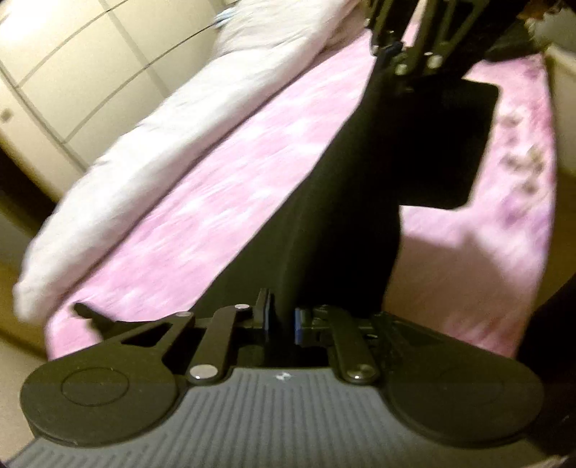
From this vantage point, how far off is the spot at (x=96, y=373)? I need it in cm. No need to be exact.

About 5 cm.

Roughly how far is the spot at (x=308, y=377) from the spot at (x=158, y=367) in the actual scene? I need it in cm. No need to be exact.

About 4 cm.

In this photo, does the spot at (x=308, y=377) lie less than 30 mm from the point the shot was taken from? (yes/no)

No.

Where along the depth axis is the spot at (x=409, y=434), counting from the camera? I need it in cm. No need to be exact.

About 4 cm.

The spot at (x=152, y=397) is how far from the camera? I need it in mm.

About 50 mm.

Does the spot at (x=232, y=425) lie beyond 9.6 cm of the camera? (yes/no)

No.

